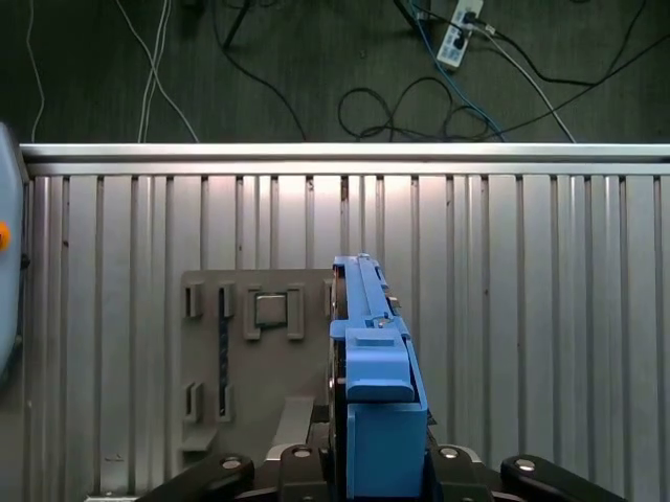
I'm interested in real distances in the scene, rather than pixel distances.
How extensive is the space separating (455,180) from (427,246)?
0.268 ft

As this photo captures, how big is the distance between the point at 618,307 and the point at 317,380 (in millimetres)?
349

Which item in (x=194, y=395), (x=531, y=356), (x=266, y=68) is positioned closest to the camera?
(x=194, y=395)

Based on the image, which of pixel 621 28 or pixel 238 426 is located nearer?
pixel 238 426

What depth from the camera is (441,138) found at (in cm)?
129.6

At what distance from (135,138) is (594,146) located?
50.30 inches

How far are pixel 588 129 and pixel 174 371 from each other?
140.1 centimetres

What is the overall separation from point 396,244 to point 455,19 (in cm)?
113.5

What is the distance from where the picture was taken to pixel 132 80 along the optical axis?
131.8 cm

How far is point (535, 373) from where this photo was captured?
464mm

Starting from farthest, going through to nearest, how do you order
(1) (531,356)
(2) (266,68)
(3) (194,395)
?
(2) (266,68) > (1) (531,356) > (3) (194,395)

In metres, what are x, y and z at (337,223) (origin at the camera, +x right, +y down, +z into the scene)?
(0.006, -0.037, 0.468)

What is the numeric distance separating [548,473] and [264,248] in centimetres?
39.2

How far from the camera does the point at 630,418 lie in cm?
46.3

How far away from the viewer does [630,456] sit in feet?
1.515

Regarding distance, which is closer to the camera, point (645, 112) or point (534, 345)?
point (534, 345)

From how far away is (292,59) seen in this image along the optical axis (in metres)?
1.299

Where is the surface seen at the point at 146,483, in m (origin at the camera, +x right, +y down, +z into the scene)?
(-0.208, 0.255, 0.459)

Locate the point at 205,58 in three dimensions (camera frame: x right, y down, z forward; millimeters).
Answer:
(-401, -626, 1305)

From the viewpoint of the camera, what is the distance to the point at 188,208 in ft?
1.536

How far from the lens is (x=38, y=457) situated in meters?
0.460

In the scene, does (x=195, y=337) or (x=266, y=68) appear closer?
(x=195, y=337)

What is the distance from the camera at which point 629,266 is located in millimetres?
468
